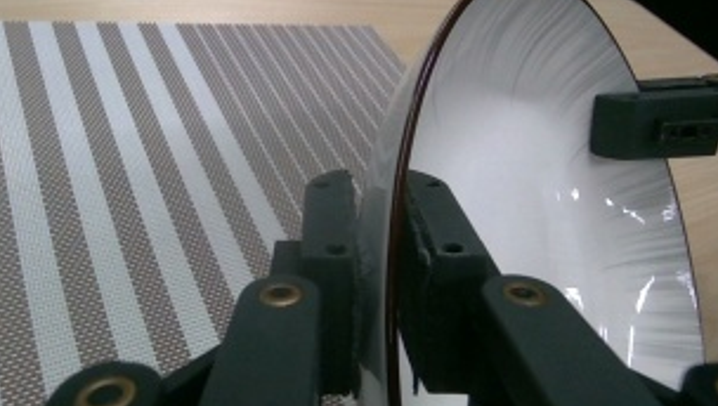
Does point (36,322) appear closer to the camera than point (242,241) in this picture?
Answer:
Yes
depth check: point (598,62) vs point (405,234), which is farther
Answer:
Point (598,62)
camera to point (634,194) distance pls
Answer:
7.8 in
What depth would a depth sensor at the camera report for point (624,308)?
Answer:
7.6 in
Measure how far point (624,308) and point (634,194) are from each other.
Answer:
1.7 in
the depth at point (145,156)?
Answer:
9.0 in
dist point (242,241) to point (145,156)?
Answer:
2.4 in
